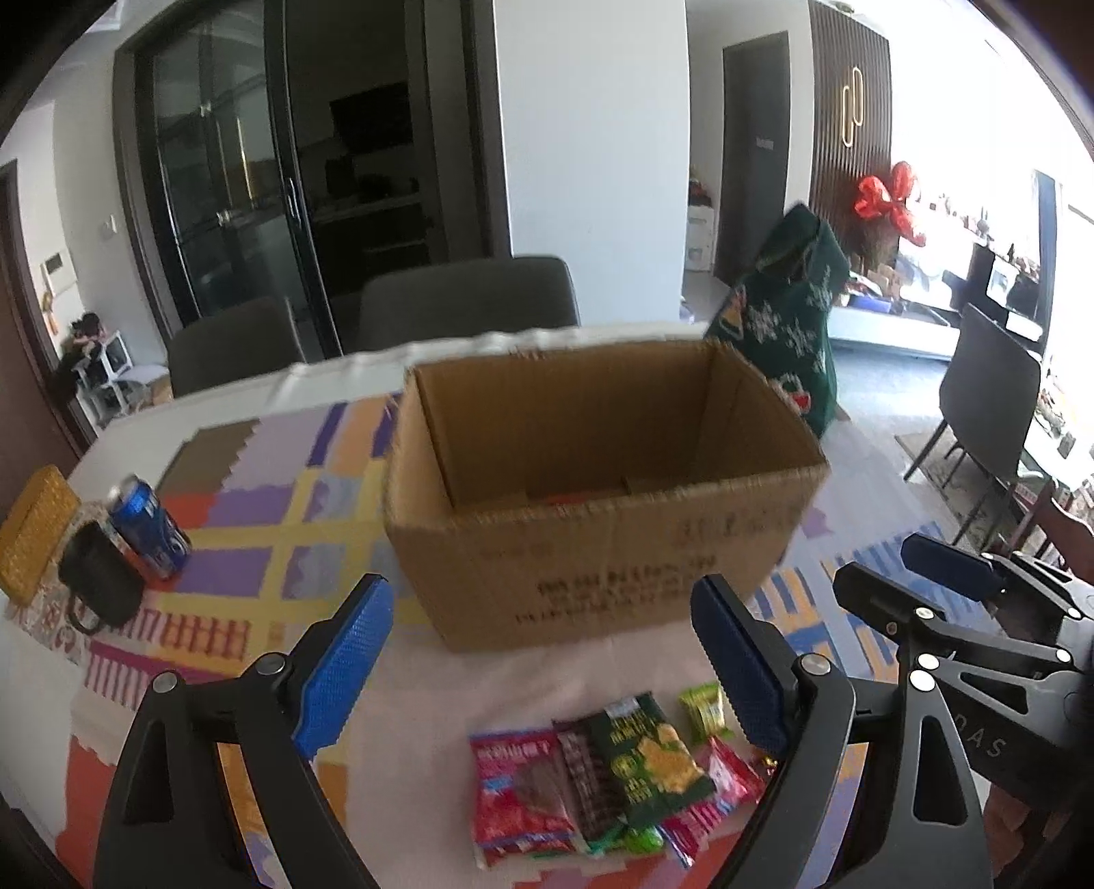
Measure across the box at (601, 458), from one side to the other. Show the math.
Actual span ≈ 19.7 cm
Edges: (588, 348), (622, 630)
Apparent span = √((622 - 588)² + (630 - 348)²) = 284 px
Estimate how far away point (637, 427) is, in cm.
33.6
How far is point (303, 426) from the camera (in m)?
0.504
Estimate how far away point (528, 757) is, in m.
0.209
